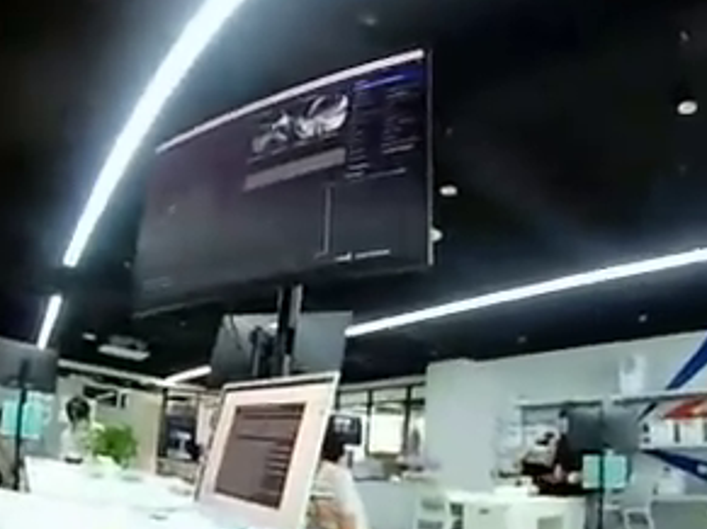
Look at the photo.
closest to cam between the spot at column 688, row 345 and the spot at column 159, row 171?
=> The spot at column 159, row 171 is nearer the lens.
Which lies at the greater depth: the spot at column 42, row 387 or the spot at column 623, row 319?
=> That's the spot at column 623, row 319.
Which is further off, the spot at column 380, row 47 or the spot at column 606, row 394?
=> That would be the spot at column 606, row 394.
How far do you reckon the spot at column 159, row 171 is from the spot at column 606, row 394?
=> It comes to 511 centimeters.
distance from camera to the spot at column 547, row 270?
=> Depth: 418 centimeters.
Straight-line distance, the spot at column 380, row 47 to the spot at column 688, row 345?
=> Around 436 centimeters, point to point.
